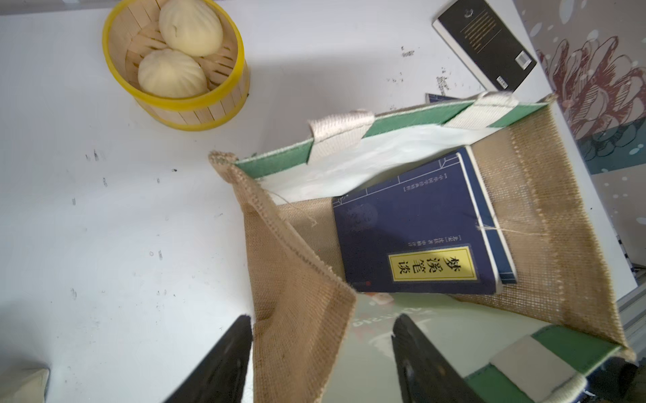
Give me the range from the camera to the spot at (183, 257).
30.6 centimetres
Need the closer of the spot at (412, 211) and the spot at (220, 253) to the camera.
The spot at (412, 211)
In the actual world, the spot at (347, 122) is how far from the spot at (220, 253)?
27.2 centimetres
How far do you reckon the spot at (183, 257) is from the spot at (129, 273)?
6.4 centimetres
